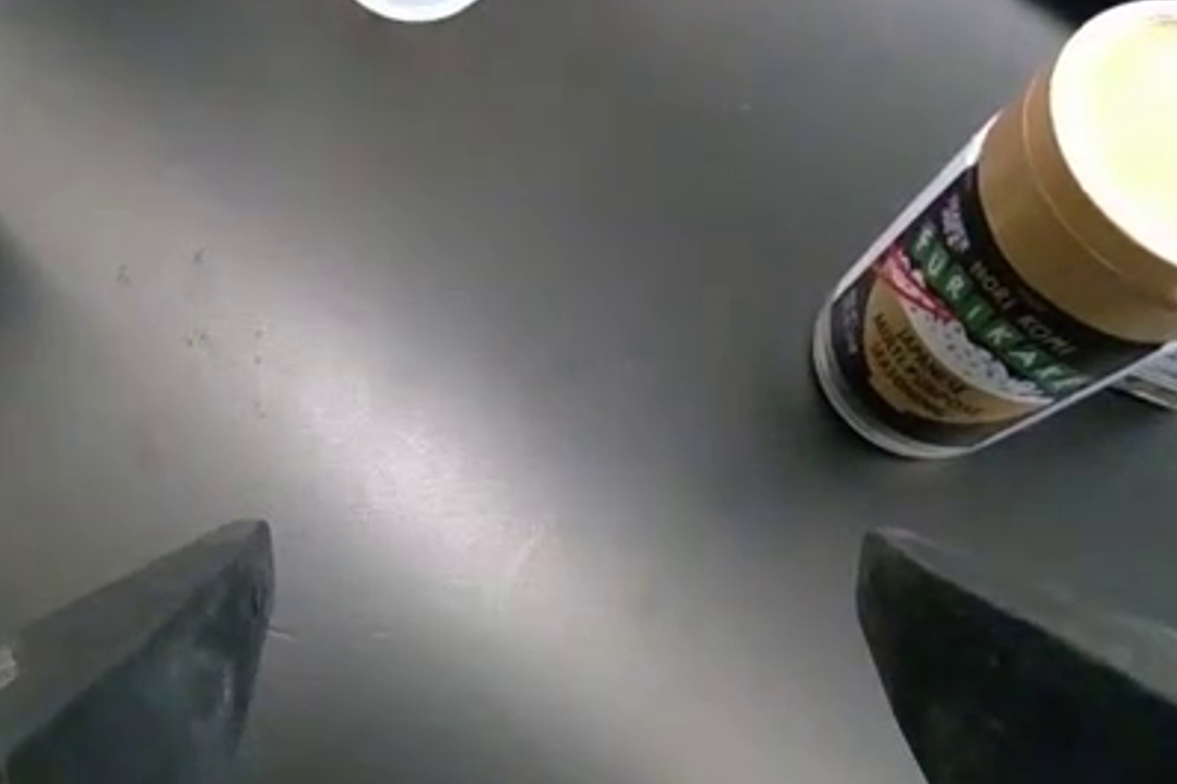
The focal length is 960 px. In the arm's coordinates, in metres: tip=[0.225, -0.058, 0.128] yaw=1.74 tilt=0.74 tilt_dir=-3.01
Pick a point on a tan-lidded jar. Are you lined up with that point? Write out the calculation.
Tan-lidded jar: at (1089, 220)
Spot straight below the gripper: (498, 676)
Error right in the picture ≈ 0.096 m
Error up in the picture ≈ 0.065 m
Picture right, in the arm's axes = (cos(yaw), sin(yaw)) = (cos(1.74), sin(1.74)) = (-0.168, 0.986)
Picture up, in the arm's axes = (-sin(yaw), cos(yaw)) = (-0.986, -0.168)
Move = error right × picture right + error up × picture up = 0.096 × (-0.168, 0.986) + 0.065 × (-0.986, -0.168) = (-0.080, 0.084) m
Target = tip + move = (0.225, -0.058) + (-0.080, 0.084) = (0.145, 0.026) m
Distance to move = √((-0.080)² + 0.084²) = 0.116 m
Lined up (within 0.02 m)? 0.116 ≥ 0.02, so no
